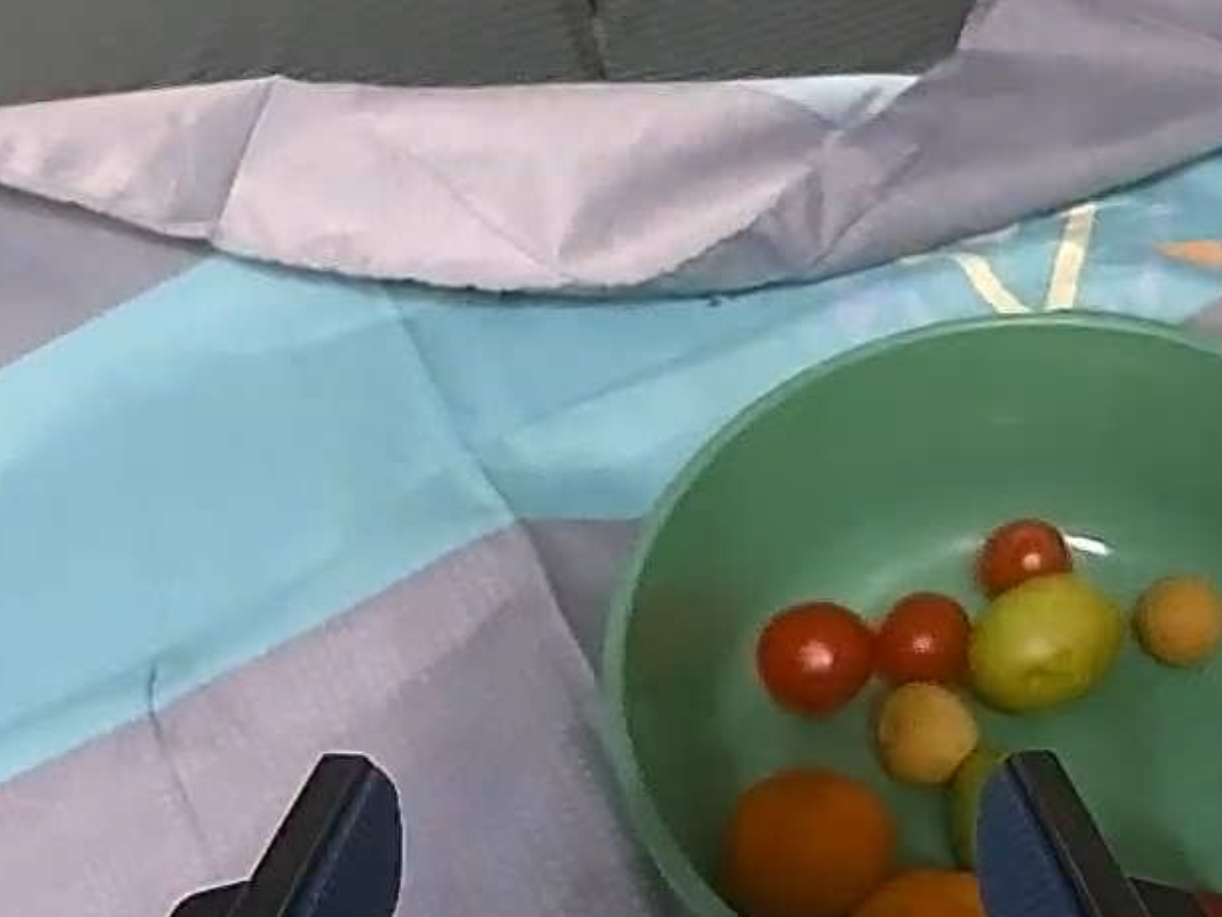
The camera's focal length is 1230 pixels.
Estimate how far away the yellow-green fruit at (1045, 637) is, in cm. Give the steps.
Physical size ≈ 3.6 cm
Endpoints: (1045, 577), (1045, 710)
Size in pixels = 710 - 577 = 133 px
Distance from the camera = focal length · physical size / size in pixels = 1230 · 3.6 / 133 = 33.3 cm
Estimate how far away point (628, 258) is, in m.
0.480
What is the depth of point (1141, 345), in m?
0.323
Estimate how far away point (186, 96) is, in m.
0.472
